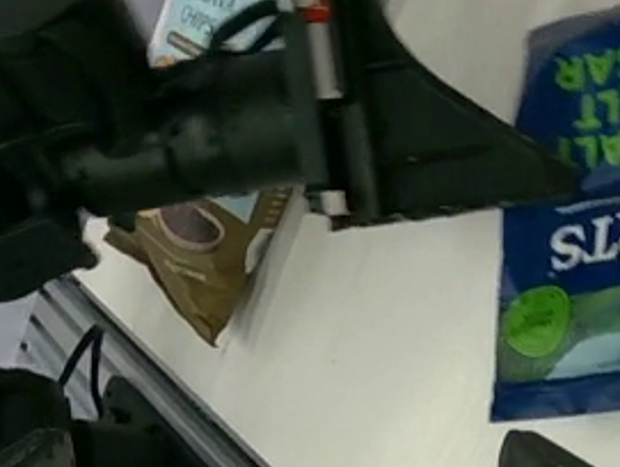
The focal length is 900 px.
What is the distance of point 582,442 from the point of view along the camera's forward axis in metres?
0.378

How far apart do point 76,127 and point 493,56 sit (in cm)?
23.1

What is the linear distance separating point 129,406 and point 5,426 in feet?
0.478

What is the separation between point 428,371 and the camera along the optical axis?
0.457 metres

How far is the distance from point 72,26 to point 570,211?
20.0cm

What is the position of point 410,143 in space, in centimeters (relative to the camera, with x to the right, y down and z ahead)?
(4.0, -3.5, 36.1)

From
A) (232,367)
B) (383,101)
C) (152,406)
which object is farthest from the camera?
(152,406)

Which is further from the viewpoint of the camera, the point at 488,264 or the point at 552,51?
the point at 488,264

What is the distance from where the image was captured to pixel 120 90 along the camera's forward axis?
1.130 feet

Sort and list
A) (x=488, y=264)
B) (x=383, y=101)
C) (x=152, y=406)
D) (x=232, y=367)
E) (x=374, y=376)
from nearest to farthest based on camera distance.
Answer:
(x=383, y=101) → (x=488, y=264) → (x=374, y=376) → (x=232, y=367) → (x=152, y=406)

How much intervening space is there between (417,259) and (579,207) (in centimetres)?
14.0

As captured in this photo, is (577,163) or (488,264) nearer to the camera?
(577,163)

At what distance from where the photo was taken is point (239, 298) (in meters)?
0.580

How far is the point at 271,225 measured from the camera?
0.579 meters

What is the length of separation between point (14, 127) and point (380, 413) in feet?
0.789

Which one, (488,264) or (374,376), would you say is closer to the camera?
(488,264)

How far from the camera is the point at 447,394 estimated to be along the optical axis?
17.46 inches

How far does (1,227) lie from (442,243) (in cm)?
22.3

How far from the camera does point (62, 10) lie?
314mm

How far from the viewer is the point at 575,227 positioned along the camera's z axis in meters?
0.355

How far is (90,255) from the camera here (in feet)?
1.285

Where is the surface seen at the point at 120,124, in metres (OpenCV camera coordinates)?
(-0.075, -0.042, 0.356)

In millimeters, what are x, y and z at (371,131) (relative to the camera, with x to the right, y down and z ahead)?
(24, -39, 356)
